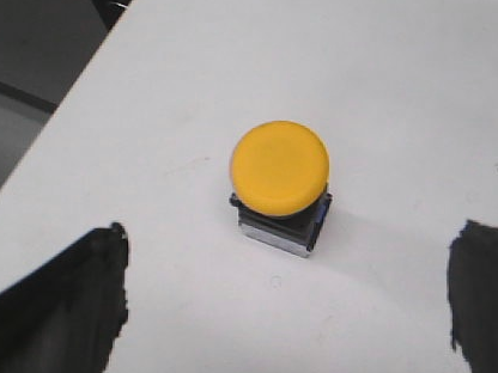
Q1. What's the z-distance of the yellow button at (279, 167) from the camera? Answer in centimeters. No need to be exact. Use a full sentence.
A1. From the lens, the yellow button at (279, 167) is about 22 centimeters away.

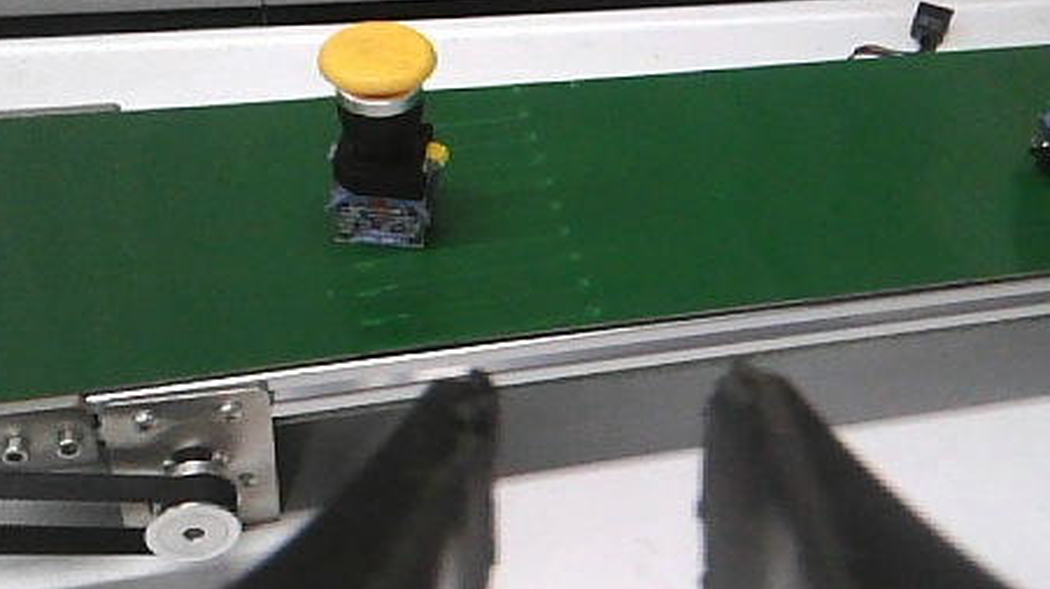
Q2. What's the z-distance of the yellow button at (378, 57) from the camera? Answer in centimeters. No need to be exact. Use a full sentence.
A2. From the lens, the yellow button at (378, 57) is about 38 centimeters away.

